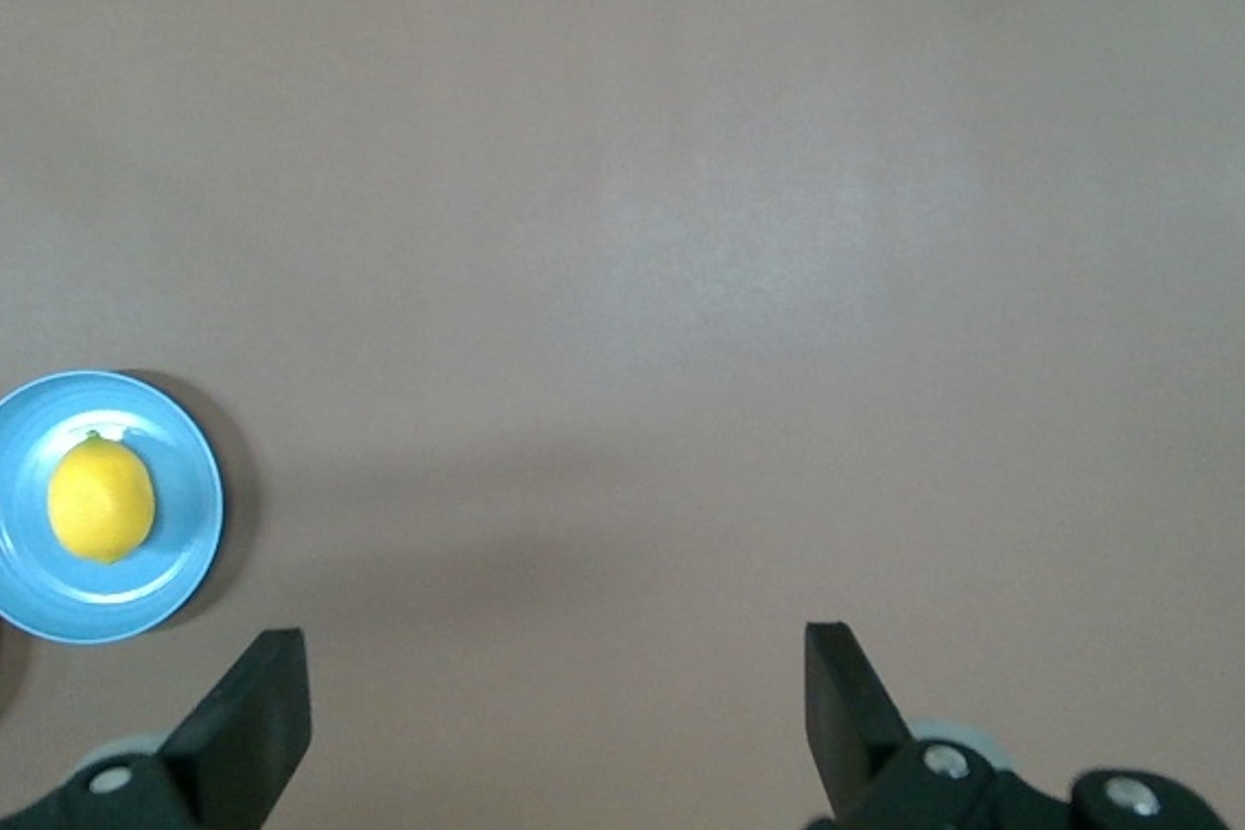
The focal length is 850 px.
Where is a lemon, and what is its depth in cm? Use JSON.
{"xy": [101, 510], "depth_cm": 57.2}
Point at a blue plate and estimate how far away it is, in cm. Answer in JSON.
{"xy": [57, 597], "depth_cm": 62.1}
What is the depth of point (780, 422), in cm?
62.8
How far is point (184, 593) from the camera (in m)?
0.612
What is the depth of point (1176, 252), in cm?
62.7
